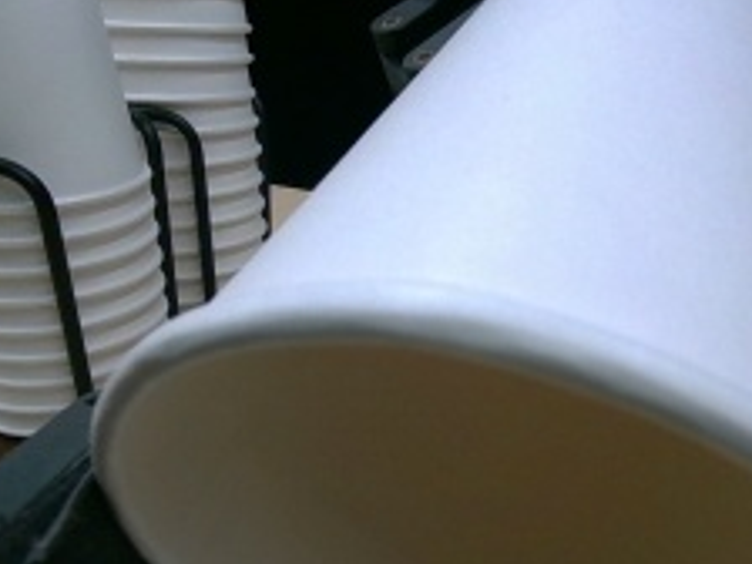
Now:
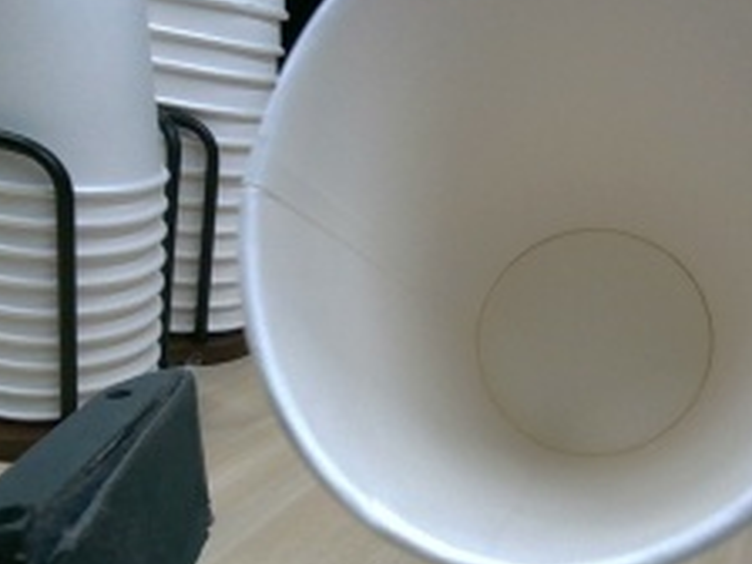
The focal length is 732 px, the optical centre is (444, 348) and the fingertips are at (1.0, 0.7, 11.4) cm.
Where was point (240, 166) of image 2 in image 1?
[225, 152]
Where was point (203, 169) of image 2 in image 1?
[187, 162]
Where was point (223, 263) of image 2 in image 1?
[226, 253]
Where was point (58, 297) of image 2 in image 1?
[59, 311]
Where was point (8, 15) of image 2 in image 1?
out of view
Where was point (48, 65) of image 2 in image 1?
[8, 80]
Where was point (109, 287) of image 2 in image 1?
[109, 294]
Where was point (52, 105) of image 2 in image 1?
[20, 121]
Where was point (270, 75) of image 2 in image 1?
[242, 54]
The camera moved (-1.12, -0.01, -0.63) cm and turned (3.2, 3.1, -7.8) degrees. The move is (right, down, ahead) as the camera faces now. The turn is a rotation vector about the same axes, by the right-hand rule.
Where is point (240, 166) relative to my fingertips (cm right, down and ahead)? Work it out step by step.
In image 1: (225, 152)
Lens distortion: small
Without the rotation = (225, 152) rotated by (-3.2, -3.1, 7.8) degrees = (211, 162)
Disparity in x = 211 - 240 = -29 px
Pixels from centre = 211 - 444 = -233 px
Depth = (focal length * move right - pixels from centre * move ahead) / disparity = (732 * (-1.12) - (-233) * (-0.63)) / (-29) = (-819.84 - 146.79) / (-29) = -966.63 / (-29) = 33.3 cm
Right of the camera = (x - centre x) * depth / focal length = (240 - 444) * 33.3 / 732 = -9.3 cm
Down from the camera = (y - centre y) * depth / focal length = (166 - 348) * 33.3 / 732 = -8.3 cm
Offset = (right, down, depth) - fingertips = (-9.3, -8.3, 33.3) - (1.0, 0.7, 11.4) = (-10.3, -9.0, 21.9) cm
Between the fingers? no
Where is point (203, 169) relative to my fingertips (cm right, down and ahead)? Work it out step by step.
In image 1: (187, 162)
Lens distortion: small
Without the rotation = (187, 162) rotated by (-3.2, -3.1, 7.8) degrees = (171, 166)
Disparity in x = 171 - 203 = -32 px
Pixels from centre = 171 - 444 = -273 px
Depth = (focal length * move right - pixels from centre * move ahead) / disparity = (732 * (-1.12) - (-273) * (-0.63)) / (-32) = (-819.84 - 171.99) / (-32) = -991.83 / (-32) = 31.0 cm
Right of the camera = (x - centre x) * depth / focal length = (203 - 444) * 31.0 / 732 = -10.2 cm
Down from the camera = (y - centre y) * depth / focal length = (169 - 348) * 31.0 / 732 = -7.6 cm
Offset = (right, down, depth) - fingertips = (-10.2, -7.6, 31.0) - (1.0, 0.7, 11.4) = (-11.2, -8.3, 19.6) cm
Between the fingers? no
